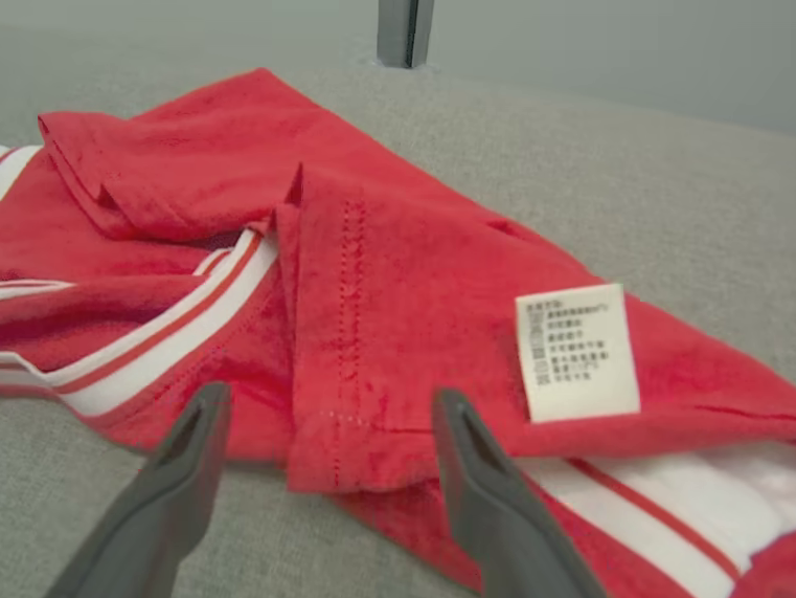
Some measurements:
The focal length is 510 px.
Can the hand, opened 1 cm, get around the label? True or false?
False
distance the garment and the label
12.7 cm
